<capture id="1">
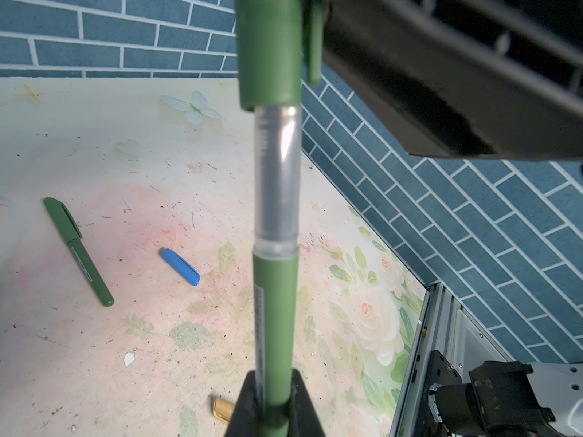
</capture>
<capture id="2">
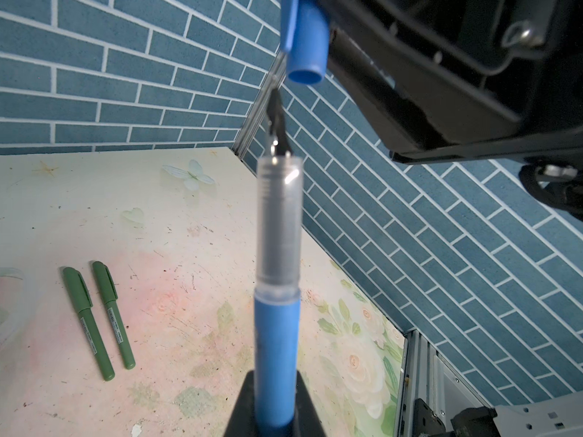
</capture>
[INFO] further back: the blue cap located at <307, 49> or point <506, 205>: point <506, 205>
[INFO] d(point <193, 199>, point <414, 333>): 661 millimeters
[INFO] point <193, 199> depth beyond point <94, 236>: 171 millimeters
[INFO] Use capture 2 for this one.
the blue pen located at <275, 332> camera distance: 57 millimeters
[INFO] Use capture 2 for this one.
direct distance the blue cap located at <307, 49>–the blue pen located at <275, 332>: 71 millimeters
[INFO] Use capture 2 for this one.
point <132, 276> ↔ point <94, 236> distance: 79 millimeters
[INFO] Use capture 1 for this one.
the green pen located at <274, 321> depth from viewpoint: 63 millimeters
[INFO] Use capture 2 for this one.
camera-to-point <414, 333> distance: 684 millimeters
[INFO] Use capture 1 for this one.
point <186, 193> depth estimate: 379 millimeters
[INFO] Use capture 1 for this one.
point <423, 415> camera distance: 384 millimeters
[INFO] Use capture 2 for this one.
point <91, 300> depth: 274 millimeters
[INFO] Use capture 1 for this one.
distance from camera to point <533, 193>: 510 millimeters
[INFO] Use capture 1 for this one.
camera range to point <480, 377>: 352 millimeters
